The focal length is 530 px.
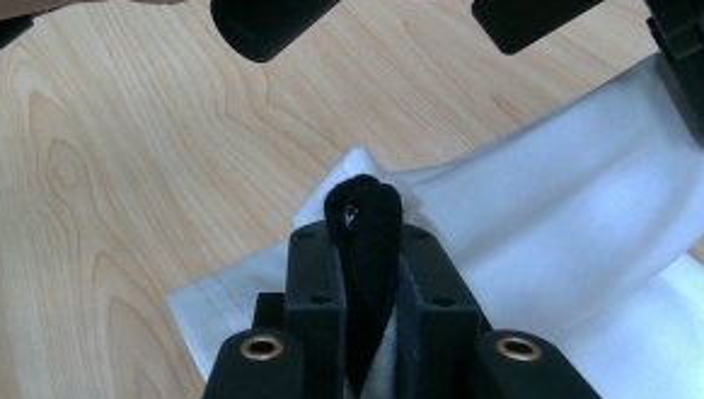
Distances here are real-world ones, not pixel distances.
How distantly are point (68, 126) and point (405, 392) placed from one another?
0.297 m

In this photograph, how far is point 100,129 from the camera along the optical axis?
0.303 metres

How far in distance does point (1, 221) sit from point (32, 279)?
0.160 feet

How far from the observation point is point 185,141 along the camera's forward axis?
292 millimetres

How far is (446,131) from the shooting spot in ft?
0.938

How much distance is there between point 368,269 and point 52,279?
206mm

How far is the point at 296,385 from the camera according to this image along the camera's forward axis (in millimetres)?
61

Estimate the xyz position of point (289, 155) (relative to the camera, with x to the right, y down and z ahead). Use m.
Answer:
(-0.034, -0.023, 0.280)

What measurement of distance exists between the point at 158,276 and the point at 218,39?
18.7 centimetres

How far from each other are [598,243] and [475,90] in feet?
0.569

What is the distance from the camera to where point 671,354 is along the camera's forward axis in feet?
0.648

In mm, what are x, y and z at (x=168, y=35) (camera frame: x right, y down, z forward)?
(-129, -115, 363)

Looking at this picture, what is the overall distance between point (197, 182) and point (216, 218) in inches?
1.13

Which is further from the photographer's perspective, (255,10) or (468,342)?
(255,10)

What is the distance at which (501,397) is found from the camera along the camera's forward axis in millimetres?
62

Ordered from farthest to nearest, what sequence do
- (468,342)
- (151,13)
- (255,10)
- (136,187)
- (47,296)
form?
(151,13), (136,187), (47,296), (255,10), (468,342)

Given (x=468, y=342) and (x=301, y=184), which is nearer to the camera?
(x=468, y=342)

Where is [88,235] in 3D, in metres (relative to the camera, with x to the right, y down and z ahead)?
(-0.132, 0.018, 0.252)

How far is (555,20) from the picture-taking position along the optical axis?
0.130m

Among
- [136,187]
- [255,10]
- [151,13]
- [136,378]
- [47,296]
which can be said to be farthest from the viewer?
[151,13]

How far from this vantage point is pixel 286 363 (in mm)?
65

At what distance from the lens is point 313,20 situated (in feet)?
0.461

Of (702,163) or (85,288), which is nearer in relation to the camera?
(702,163)
